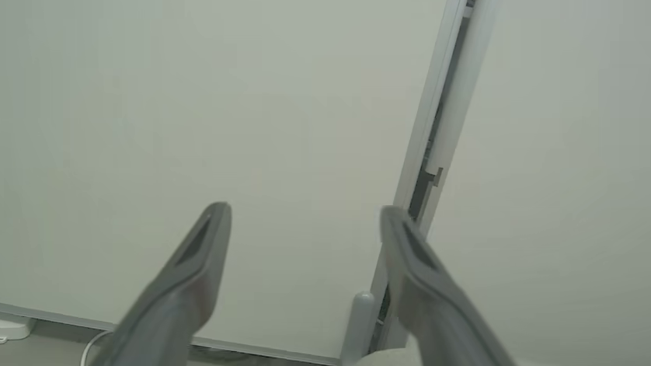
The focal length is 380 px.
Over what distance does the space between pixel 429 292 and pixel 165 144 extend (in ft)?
2.070

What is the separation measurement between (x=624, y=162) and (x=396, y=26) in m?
0.459

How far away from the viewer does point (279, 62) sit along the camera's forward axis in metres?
0.600

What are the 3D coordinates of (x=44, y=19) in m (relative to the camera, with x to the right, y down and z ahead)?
(-0.438, -0.255, 0.567)

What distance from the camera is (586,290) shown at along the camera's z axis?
74.0cm

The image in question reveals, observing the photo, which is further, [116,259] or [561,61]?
[116,259]

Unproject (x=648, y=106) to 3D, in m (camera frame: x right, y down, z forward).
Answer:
(0.532, -0.127, 0.632)

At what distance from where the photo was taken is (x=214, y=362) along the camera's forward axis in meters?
0.795

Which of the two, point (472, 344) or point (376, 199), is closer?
point (472, 344)

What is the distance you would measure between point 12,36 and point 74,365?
0.607 m

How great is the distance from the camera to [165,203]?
661 mm

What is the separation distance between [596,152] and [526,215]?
0.153 m

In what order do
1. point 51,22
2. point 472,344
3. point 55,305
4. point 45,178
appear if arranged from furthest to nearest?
point 55,305 > point 45,178 > point 51,22 > point 472,344

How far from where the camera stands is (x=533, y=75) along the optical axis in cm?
61.6

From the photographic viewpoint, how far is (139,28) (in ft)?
1.893

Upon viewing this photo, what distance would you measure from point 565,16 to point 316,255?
0.555 metres

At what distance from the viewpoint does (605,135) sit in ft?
2.120

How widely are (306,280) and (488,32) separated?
0.519 meters

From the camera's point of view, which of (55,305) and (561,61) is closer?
(561,61)

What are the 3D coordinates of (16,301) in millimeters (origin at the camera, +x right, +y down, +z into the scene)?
(-621, 238, 712)

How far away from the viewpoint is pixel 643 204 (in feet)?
2.250

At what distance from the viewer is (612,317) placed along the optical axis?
2.497 ft

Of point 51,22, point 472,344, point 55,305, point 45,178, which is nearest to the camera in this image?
point 472,344
